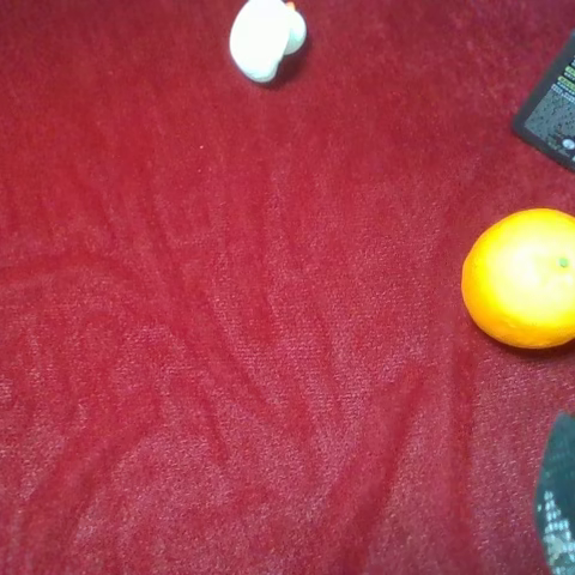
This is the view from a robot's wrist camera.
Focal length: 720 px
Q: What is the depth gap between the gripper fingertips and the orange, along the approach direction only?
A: 0.253 m
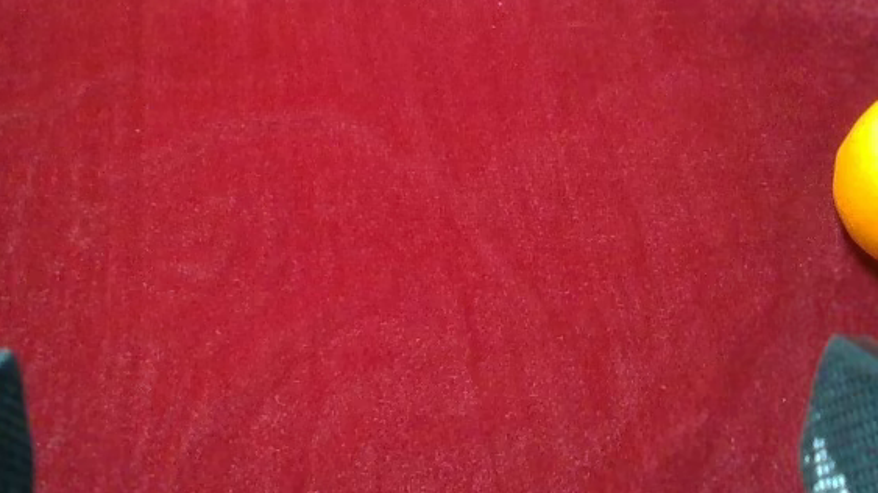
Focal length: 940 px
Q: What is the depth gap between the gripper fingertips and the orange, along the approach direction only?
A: 0.252 m
